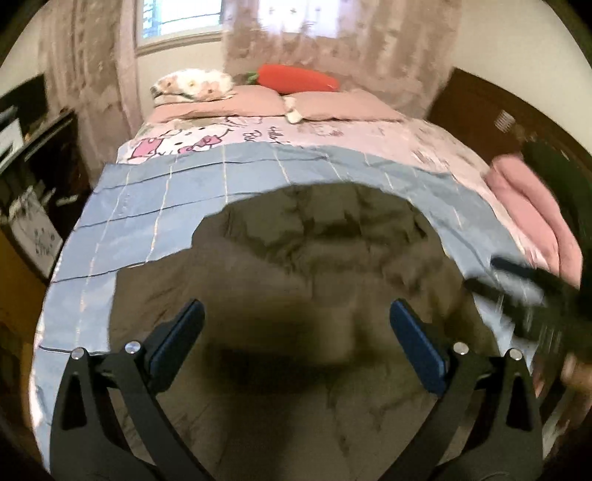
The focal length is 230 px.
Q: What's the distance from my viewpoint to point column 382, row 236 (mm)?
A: 271 mm.
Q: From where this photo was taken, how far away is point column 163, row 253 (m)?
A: The depth is 0.37 m.
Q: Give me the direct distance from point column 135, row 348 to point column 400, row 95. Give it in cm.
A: About 180 cm, straight-line.
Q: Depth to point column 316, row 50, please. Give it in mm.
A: Depth: 1025 mm.
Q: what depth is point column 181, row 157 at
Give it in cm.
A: Maybe 60 cm.
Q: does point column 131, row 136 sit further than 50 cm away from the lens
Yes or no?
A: Yes.
